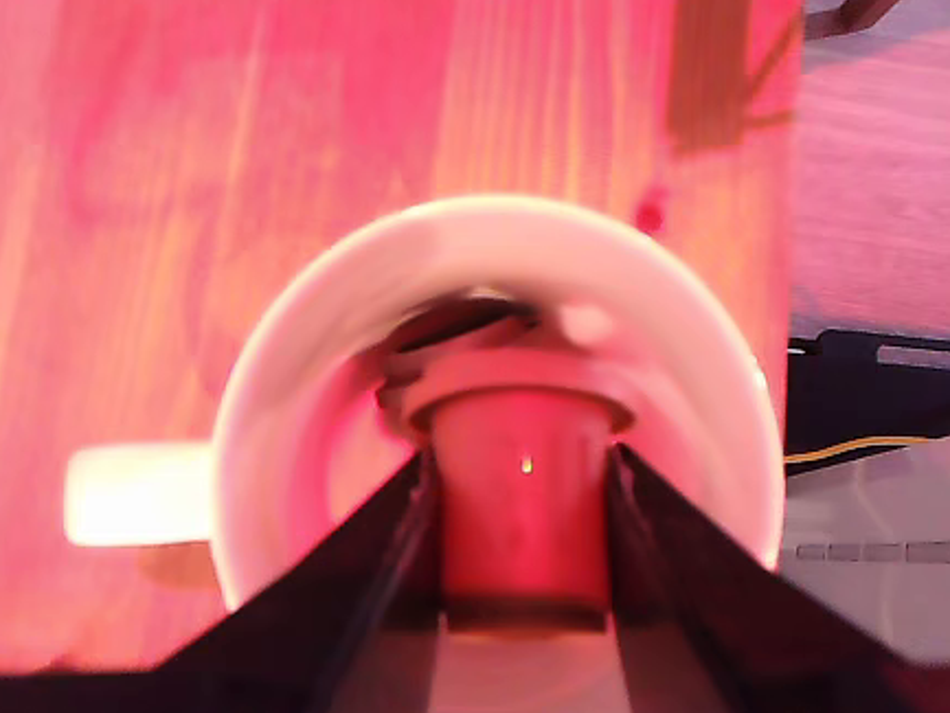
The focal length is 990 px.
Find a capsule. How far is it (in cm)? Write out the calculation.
Location: (518, 499)
Opposite edges: (519, 349), (519, 632)
Span in the image = 632 - 349 = 283 px
Real span ~ 3.0 cm
Distance = focal length * real span / span in the image = 990 * 3.0 / 283 = 10.5 cm
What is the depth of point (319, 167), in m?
0.23
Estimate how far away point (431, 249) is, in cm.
15.8
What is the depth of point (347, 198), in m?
0.23
